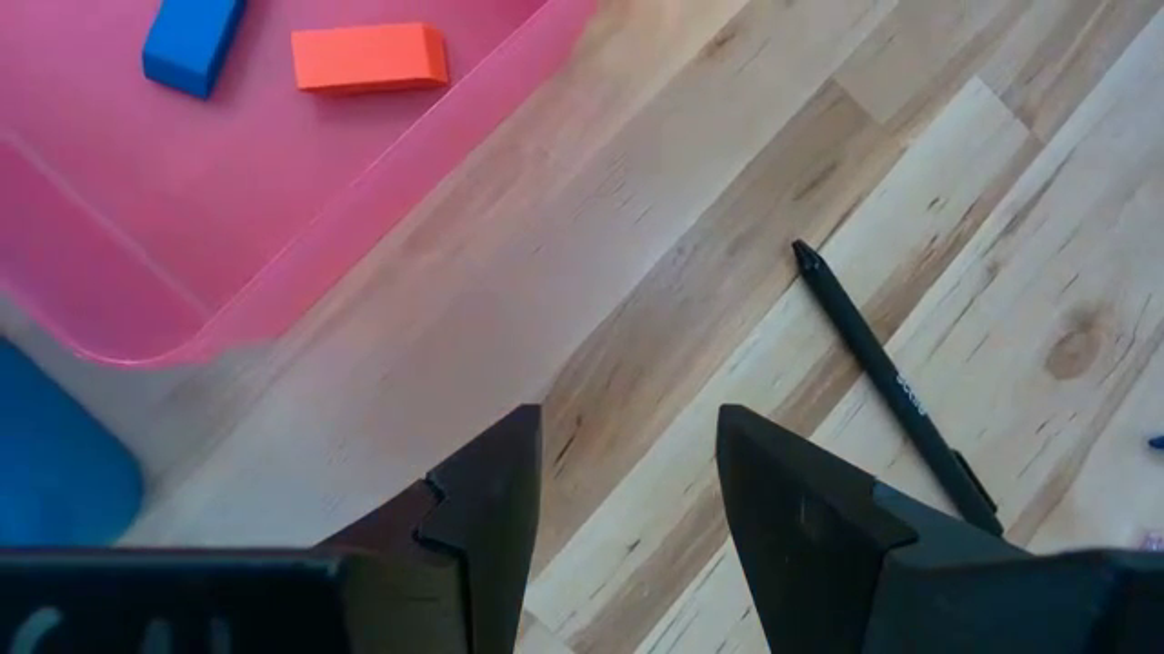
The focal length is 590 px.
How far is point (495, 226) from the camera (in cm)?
21.0
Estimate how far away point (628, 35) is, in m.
0.223
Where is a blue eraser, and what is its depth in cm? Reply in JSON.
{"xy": [168, 53], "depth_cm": 18.7}
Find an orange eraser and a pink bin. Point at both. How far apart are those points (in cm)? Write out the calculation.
Orange eraser: pixel (382, 57), depth ~ 19.8 cm
Pink bin: pixel (195, 209), depth ~ 19.5 cm
Difference in the image plane ~ 8.1 cm
Depth difference = 19.8 - 19.5 = 0.3 cm
Distance = sqrt(difference in the image plane**2 + depth difference**2) = sqrt(8.1**2 + 0.3**2) = 8.1 cm
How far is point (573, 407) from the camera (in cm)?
21.0
